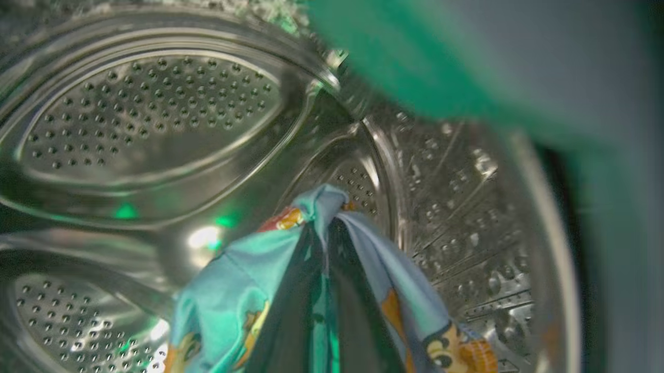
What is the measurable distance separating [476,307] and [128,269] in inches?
15.10

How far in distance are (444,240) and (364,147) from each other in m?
0.146

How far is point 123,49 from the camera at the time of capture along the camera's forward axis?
26.2cm

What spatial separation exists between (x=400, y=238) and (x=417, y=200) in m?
0.066

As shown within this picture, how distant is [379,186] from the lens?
1.149 feet

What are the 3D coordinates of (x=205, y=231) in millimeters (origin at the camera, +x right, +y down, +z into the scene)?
(-153, 63, 308)

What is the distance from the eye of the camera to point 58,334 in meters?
0.275

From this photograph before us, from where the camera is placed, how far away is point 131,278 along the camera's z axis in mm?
297

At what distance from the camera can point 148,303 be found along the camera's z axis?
303 mm

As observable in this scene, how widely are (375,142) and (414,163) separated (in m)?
0.058

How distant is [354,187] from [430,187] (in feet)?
0.322

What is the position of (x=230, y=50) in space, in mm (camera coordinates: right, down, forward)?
(-114, -147, 285)

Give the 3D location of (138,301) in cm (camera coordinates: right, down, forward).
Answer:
(-23.4, 14.8, 30.1)

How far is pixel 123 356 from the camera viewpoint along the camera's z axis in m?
0.303

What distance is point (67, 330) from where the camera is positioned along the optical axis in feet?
0.914

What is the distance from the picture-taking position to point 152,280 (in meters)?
0.303

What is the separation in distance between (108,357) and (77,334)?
46mm

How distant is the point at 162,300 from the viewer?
0.306 metres
